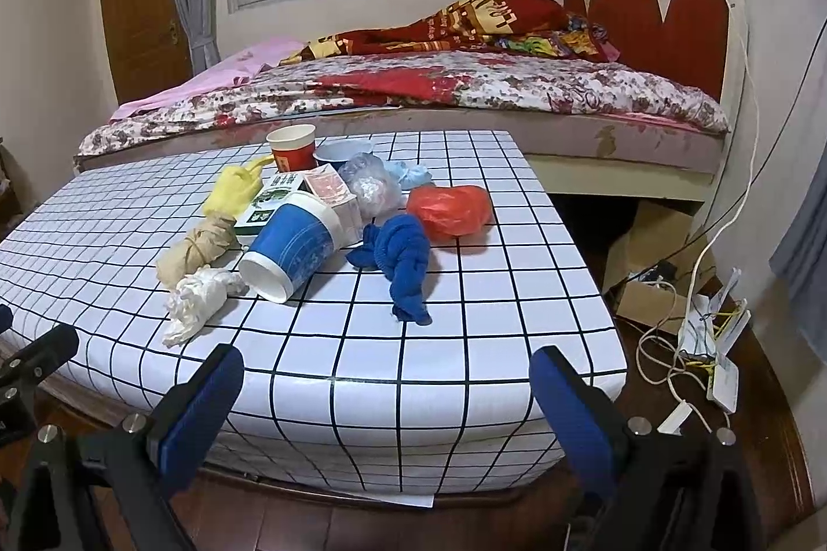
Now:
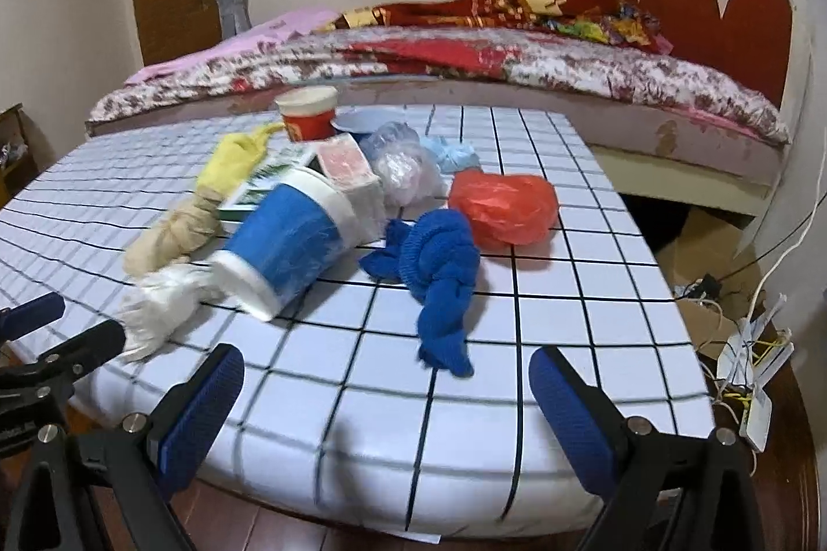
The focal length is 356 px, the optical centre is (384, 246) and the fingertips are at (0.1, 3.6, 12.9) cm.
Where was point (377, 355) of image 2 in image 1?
[364, 316]
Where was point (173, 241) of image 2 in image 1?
[198, 253]
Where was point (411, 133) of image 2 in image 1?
[377, 160]
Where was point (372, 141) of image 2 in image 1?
[347, 168]
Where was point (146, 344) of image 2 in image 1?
[189, 328]
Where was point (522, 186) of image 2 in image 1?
[459, 194]
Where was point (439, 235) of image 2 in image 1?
[399, 231]
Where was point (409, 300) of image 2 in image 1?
[383, 280]
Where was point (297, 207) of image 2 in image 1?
[300, 219]
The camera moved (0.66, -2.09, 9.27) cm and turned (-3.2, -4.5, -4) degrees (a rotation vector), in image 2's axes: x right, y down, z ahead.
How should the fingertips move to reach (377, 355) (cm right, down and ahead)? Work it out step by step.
Same point in image 1: (364, 316)
Lens distortion: small
Corrected for the turn = (364, 316) rotated by (3.2, 4.5, 4) degrees = (388, 295)
Shift in y = 295 - 355 = -60 px
Pixels from centre = 295 - 246 = 49 px
Depth = (focal length * move down - pixels from centre * move ahead) / shift = (356 * (-2.09) - 49 * 9.27) / (-60) = (-744.04 - 454.23) / (-60) = -1198.27 / (-60) = 20.0 cm
Right of the camera ~ -0.4 cm
Down from the camera ~ 6.3 cm
From the fingertips = (right, down, depth) - fingertips = (-0.4, 6.3, 20.0) - (0.1, 3.6, 12.9) = (-0.5, 2.7, 7.1) cm
Is that point where the fingertips would close? no
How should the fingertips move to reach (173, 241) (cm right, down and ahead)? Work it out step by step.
Same point in image 1: (198, 253)
Lens distortion: too large to triangulate
Depth ~ 25.7 cm
Right of the camera ~ -17.5 cm
Down from the camera ~ -0.5 cm
From the fingertips = (right, down, depth) - fingertips = (-17.5, -0.5, 25.7) - (0.1, 3.6, 12.9) = (-17.6, -4.1, 12.8) cm
Is that point where the fingertips would close? no
